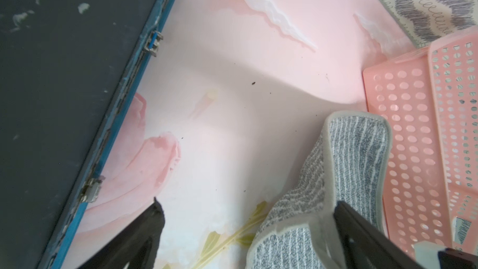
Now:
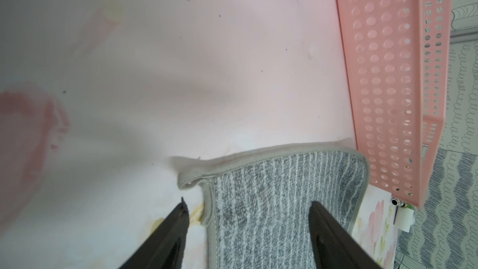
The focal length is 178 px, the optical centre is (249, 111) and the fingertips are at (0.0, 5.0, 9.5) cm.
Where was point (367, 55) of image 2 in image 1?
[390, 123]
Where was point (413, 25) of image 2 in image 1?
[430, 107]
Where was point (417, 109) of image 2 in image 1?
[442, 180]
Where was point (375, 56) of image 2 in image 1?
[398, 126]
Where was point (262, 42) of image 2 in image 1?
[299, 109]
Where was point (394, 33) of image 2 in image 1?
[413, 110]
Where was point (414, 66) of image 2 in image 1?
[435, 140]
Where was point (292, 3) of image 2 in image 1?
[324, 80]
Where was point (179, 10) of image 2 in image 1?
[247, 91]
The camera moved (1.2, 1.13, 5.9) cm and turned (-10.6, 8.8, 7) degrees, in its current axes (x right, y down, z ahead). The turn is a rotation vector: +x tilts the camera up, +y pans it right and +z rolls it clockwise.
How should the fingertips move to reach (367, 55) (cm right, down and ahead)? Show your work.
Same point in image 1: (390, 123)
Lens distortion: small, but non-square pixels can throw off triangulation
Estimated depth ≈ 23.1 cm
Right of the camera ≈ 15.3 cm
Down from the camera ≈ -6.8 cm
From the fingertips = (right, down, depth) - fingertips = (15.3, -6.8, 23.1) - (0.0, 5.0, 9.5) = (15.3, -11.8, 13.6) cm
Would closing now pinch that exact spot? no
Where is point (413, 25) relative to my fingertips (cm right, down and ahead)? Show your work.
Same point in image 1: (430, 107)
Lens distortion: small, but non-square pixels can throw off triangulation
Estimated depth ≈ 18.7 cm
Right of the camera ≈ 17.3 cm
Down from the camera ≈ -8.4 cm
From the fingertips = (right, down, depth) - fingertips = (17.3, -8.4, 18.7) - (0.0, 5.0, 9.5) = (17.3, -13.4, 9.2) cm
Would closing now pinch that exact spot? no
